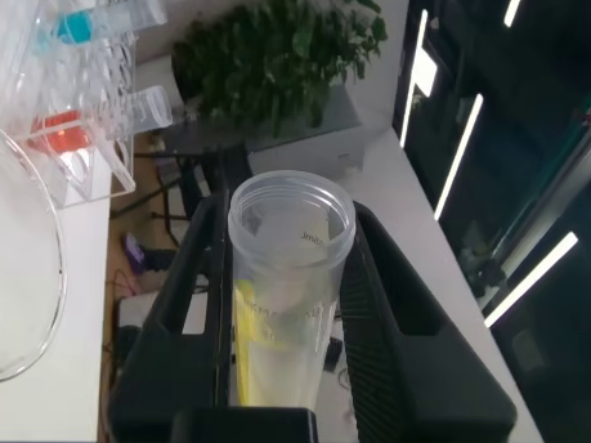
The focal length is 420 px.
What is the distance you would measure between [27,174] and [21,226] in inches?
1.89

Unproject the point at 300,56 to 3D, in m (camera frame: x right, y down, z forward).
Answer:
(0.027, -1.076, 2.750)

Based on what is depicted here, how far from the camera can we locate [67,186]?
37.2 cm

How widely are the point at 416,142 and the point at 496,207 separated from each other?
171.2 centimetres

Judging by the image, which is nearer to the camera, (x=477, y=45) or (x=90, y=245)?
(x=90, y=245)

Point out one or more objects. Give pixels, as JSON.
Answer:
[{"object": "tube", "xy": [285, 300]}]

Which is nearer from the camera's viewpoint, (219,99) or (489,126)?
(219,99)

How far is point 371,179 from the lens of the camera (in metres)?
3.910

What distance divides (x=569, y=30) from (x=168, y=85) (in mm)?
3373

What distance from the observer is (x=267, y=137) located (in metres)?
3.384

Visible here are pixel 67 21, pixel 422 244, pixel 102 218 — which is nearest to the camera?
pixel 67 21

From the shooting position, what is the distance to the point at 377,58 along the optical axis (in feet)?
11.799

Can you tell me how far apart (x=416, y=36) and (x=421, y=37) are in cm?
8.3

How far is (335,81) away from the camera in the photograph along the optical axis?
3545 mm

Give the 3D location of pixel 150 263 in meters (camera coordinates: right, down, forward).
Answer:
(-0.840, 0.241, 2.334)

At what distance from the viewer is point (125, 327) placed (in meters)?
1.884

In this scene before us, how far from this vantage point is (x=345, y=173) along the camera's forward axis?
3.887 m

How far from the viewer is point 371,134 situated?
4.208 meters
